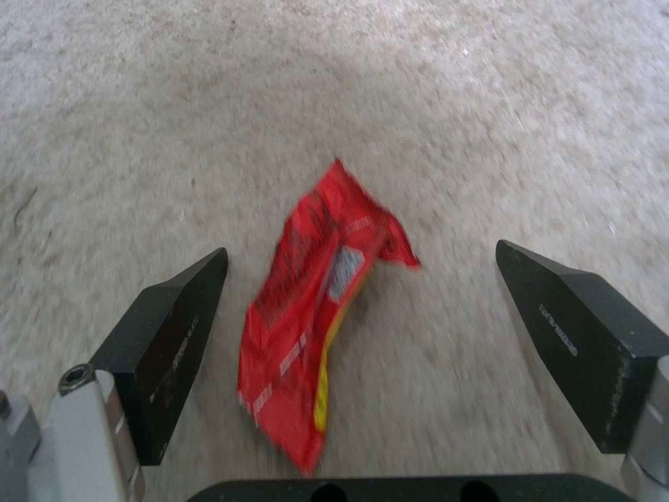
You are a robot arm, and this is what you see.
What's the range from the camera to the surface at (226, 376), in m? roughly 0.109 m
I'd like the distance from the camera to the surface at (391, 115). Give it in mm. roughly 167 mm
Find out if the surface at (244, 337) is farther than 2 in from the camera yep
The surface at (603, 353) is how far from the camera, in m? roughly 0.079 m
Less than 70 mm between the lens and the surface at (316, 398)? nope
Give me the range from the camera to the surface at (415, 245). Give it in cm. roughly 13.2 cm
